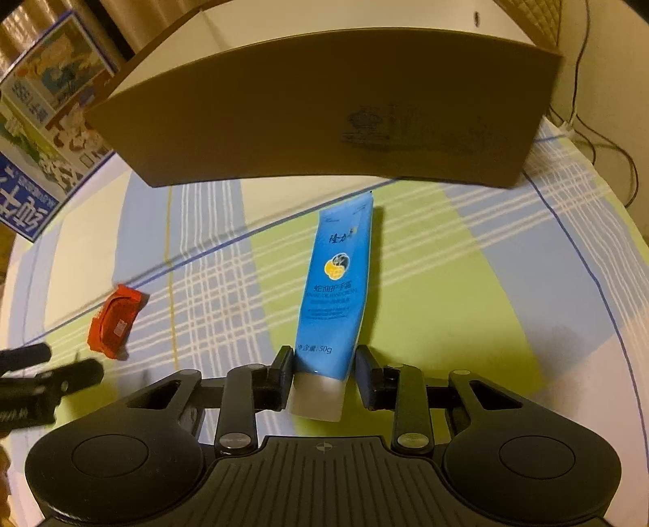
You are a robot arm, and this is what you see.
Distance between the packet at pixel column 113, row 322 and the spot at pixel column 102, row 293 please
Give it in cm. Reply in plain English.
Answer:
The spot at pixel column 102, row 293 lies at a distance from the packet at pixel column 113, row 322 of about 5.7 cm.
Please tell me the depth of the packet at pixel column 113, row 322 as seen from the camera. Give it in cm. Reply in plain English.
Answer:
The packet at pixel column 113, row 322 appears at a camera distance of 20.4 cm.
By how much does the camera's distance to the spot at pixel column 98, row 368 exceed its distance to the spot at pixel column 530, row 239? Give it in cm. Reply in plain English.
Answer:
Compared with the spot at pixel column 530, row 239, the spot at pixel column 98, row 368 is farther from the lens by 3.3 cm.
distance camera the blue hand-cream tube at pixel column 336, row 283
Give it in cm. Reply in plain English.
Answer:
The range from the camera to the blue hand-cream tube at pixel column 336, row 283 is 15.2 cm.
